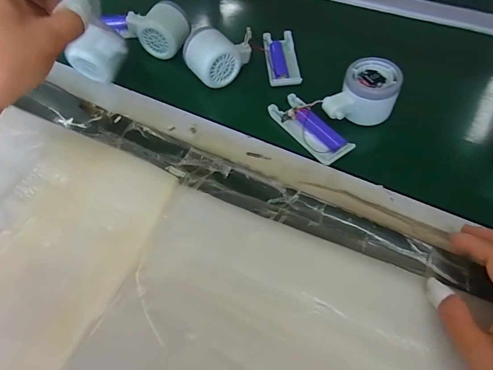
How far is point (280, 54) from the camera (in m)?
0.456
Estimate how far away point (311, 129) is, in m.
0.376
